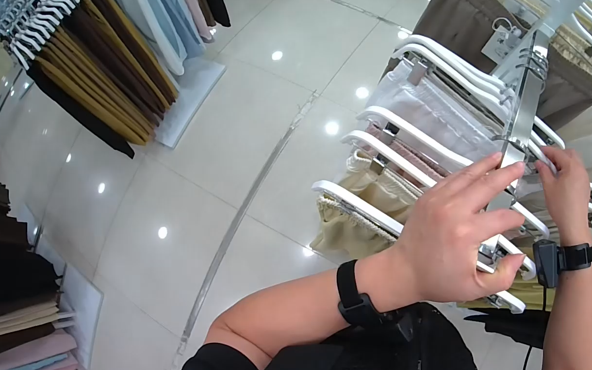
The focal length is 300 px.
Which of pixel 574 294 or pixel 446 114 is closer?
pixel 574 294

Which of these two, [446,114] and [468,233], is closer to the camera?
[468,233]

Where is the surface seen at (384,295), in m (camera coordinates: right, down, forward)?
(0.083, 0.106, 0.262)

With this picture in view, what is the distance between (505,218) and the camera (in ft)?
0.69

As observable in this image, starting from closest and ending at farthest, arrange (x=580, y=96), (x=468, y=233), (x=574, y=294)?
(x=468, y=233) → (x=574, y=294) → (x=580, y=96)

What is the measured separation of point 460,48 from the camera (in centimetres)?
50.0

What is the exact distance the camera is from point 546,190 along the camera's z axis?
0.32m

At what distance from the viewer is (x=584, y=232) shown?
0.860 feet

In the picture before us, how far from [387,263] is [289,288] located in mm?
117

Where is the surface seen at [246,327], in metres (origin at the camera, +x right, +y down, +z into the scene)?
(-0.065, 0.160, 0.318)

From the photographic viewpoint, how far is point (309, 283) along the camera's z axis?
1.035 feet

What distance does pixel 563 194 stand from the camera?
0.961 feet

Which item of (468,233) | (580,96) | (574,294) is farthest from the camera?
(580,96)

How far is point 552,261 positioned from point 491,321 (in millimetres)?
1047

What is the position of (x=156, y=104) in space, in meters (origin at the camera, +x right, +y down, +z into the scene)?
(-0.747, -0.429, 1.397)

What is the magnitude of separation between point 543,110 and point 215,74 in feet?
5.76

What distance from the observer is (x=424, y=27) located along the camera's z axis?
1.740 ft

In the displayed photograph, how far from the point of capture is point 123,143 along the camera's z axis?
1360 mm

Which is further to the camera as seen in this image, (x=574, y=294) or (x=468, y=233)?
(x=574, y=294)

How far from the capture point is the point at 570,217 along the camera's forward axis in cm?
27.8

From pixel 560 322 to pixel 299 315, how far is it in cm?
36.1

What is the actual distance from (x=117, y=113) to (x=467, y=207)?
1455 mm

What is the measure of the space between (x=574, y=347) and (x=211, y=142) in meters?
1.75
